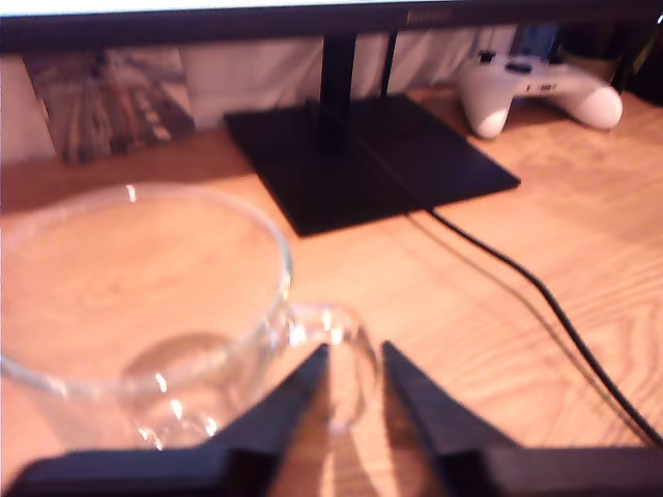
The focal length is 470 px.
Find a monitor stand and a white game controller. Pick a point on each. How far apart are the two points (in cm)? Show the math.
Monitor stand: pixel (323, 181), depth ≈ 33.9 cm
White game controller: pixel (491, 78), depth ≈ 42.8 cm
Gap in the image plane ≈ 18.4 cm
Depth gap = 42.8 − 33.9 = 8.9 cm
Distance = √(gap in the image plane² + depth gap²) = √(18.4² + 8.9²) = 20.4 cm
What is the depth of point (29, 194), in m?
0.31
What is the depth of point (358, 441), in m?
0.19
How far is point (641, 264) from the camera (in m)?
0.30
